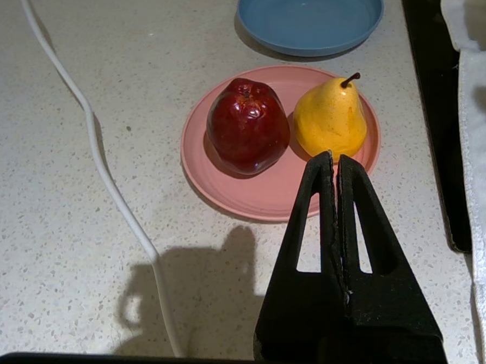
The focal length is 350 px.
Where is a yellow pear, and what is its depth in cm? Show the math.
Pixel: (330, 117)
Edge pixels: (292, 126), (365, 114)
Size in pixels = √((365 − 292)² + (126 − 114)²) = 74 px
True size ≈ 6.3 cm
Depth = focal length × true size / size in pixels = 350 × 6.3 / 74 = 29.8 cm
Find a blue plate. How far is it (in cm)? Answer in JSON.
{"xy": [311, 14], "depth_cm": 45.8}
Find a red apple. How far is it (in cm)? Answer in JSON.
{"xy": [248, 123], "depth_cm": 26.3}
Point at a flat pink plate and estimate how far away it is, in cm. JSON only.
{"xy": [251, 194], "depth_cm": 30.4}
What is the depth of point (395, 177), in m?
0.33
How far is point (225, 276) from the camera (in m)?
0.27
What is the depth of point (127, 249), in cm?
28.0
